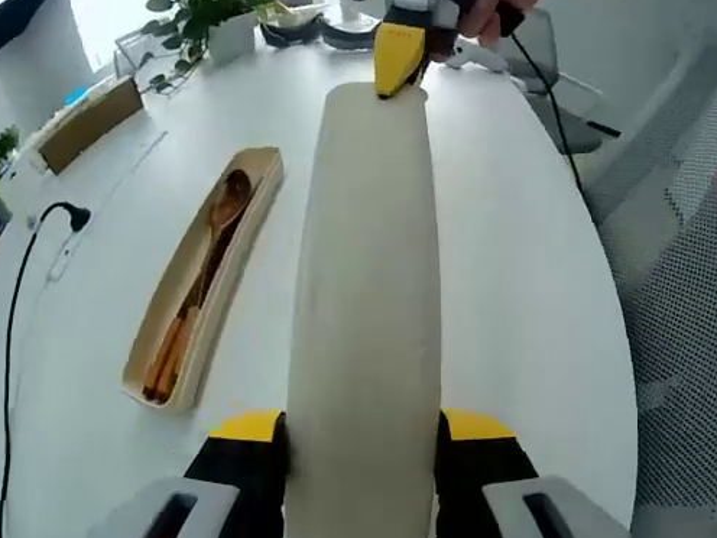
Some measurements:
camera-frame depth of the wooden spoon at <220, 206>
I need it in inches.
9.3
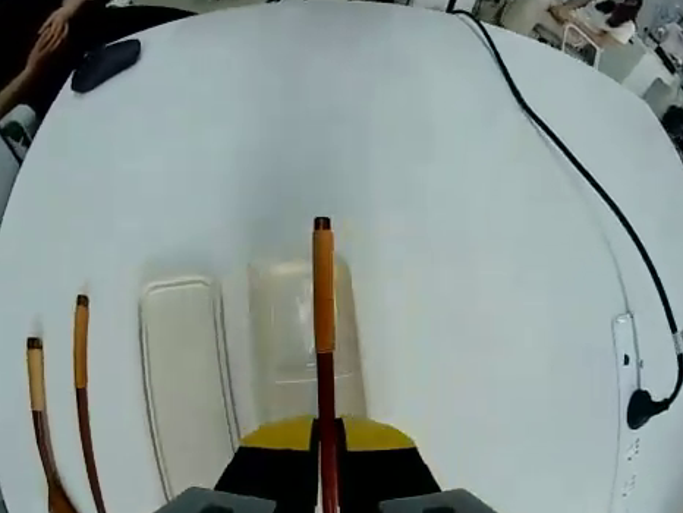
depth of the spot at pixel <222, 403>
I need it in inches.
5.7
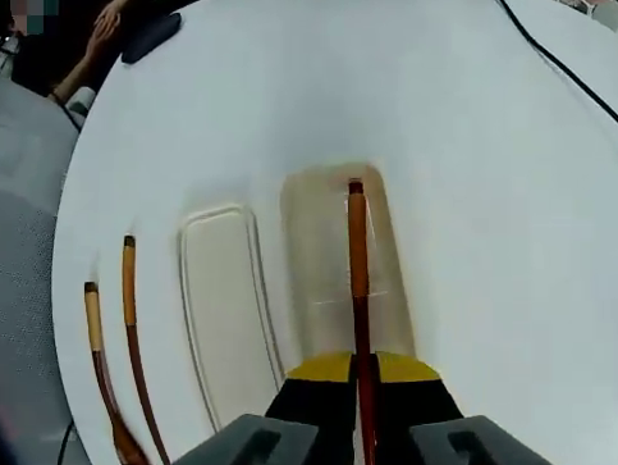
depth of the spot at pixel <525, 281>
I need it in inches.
4.7
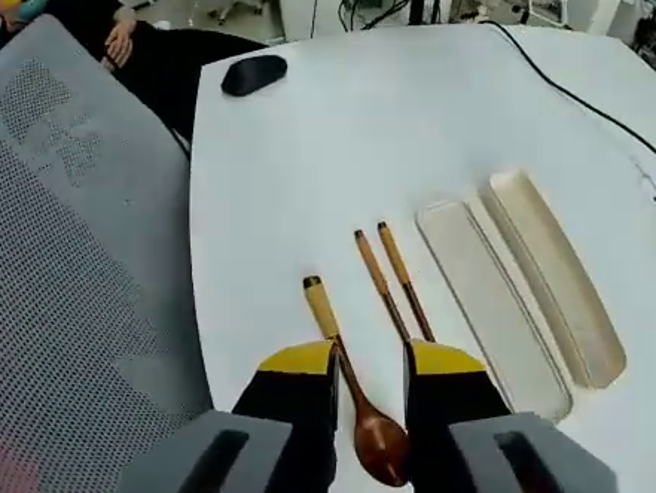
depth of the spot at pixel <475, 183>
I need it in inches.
11.8
